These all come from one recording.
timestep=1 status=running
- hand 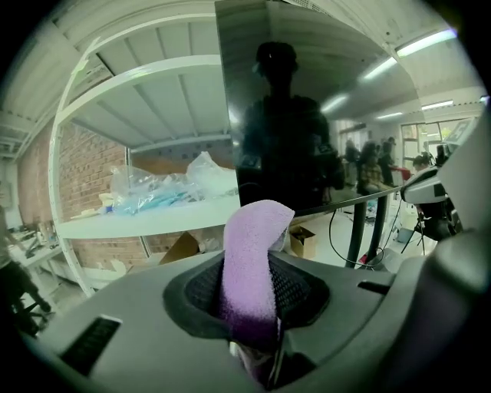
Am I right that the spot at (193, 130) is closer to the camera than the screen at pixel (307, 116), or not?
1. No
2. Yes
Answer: 1
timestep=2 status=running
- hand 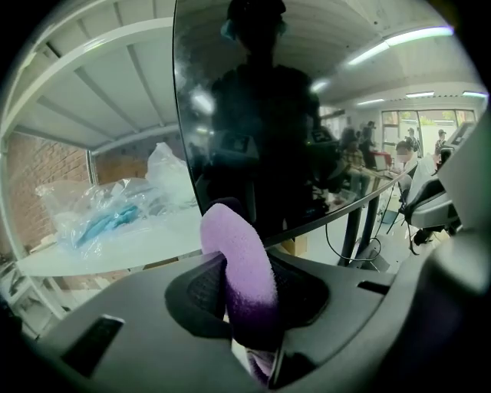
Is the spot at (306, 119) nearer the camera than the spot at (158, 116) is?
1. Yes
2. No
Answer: 1
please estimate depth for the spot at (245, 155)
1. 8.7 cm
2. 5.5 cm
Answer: 1
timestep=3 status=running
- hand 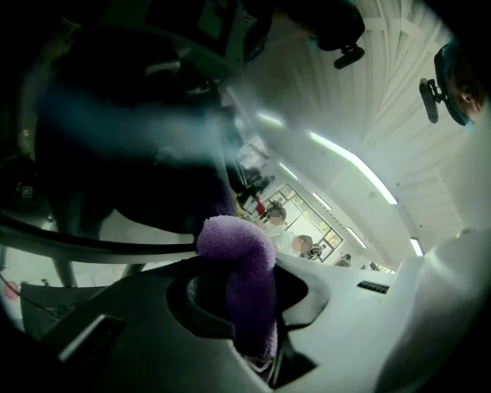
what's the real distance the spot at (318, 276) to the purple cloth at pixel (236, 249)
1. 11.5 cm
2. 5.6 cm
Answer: 2
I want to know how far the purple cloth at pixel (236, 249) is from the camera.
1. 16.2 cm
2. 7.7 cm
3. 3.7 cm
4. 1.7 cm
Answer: 2
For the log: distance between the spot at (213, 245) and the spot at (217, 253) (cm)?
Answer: 0.7 cm
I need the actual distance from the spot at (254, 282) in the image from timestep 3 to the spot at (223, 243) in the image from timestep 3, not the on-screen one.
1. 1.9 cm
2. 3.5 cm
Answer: 2
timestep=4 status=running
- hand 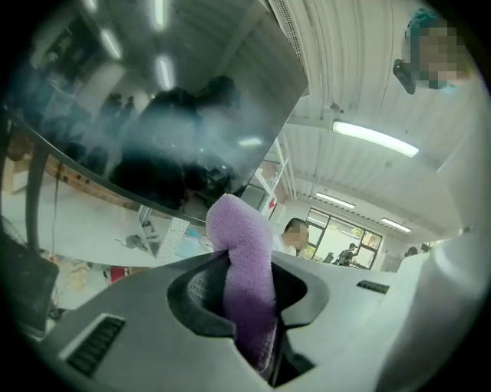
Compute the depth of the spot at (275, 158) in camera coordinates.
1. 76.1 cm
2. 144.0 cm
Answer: 2
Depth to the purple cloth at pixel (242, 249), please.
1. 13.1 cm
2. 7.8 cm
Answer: 2
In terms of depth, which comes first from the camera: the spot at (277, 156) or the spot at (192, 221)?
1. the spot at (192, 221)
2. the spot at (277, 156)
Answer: 1
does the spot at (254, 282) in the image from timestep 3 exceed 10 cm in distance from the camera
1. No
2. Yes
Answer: 1
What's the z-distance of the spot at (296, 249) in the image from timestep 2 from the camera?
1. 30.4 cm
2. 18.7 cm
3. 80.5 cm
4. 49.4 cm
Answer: 4
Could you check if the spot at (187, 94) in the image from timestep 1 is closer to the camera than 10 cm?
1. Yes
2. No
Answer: 2
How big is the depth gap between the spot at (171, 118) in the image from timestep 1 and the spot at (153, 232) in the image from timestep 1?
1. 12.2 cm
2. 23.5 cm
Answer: 2
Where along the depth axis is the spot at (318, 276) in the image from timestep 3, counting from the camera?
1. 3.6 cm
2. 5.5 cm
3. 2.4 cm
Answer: 2
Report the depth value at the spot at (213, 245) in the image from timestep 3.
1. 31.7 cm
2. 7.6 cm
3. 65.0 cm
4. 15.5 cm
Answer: 2
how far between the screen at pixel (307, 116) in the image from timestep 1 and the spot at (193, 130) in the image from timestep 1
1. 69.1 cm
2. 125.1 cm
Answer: 1
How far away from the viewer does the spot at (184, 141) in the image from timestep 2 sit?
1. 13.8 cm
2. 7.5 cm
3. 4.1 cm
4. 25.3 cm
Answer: 2
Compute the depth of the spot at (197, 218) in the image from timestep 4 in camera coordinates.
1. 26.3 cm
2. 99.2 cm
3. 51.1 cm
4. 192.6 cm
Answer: 1
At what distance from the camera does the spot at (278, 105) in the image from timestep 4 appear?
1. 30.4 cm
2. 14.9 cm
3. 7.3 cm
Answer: 1
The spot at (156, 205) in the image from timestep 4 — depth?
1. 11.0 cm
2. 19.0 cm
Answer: 2
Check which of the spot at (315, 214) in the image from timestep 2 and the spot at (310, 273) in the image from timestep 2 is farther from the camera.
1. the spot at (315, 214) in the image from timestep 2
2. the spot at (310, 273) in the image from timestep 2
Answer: 1
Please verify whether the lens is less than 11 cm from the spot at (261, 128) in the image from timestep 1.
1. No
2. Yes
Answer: 1
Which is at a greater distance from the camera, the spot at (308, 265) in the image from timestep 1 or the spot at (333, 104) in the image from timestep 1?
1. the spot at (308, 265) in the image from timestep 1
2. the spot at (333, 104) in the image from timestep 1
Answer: 2
